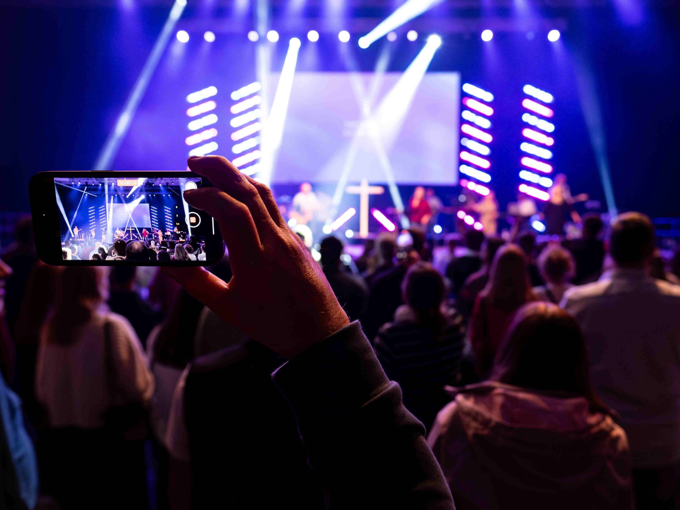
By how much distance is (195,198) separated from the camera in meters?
0.59

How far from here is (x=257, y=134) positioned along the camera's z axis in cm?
1107

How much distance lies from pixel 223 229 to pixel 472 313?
234 cm

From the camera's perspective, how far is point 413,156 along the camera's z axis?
1089 cm

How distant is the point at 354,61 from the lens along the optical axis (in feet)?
36.2

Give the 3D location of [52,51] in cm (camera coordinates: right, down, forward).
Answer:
(-620, -438, 1084)

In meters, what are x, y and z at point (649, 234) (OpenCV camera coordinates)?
(1.26, -0.08, 1.99)

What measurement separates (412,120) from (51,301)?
31.0 feet

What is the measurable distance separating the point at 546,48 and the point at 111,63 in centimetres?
950

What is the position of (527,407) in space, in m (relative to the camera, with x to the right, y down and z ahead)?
(0.46, 0.37, 1.20)

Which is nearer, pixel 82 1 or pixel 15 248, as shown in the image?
pixel 15 248

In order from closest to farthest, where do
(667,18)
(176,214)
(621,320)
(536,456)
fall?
(176,214), (536,456), (621,320), (667,18)

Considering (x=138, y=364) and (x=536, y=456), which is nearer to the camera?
(x=536, y=456)

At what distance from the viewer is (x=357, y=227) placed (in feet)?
35.6

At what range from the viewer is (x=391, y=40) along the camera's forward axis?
10.9m

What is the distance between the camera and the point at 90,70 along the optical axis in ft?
35.5

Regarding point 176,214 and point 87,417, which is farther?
point 87,417

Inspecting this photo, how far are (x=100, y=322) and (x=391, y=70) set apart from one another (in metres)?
10.2

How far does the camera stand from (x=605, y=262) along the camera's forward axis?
375 cm

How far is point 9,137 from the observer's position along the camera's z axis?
10986mm

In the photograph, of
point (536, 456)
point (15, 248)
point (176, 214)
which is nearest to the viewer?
point (176, 214)

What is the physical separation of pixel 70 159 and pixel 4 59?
2551 mm

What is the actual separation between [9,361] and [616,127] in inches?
472
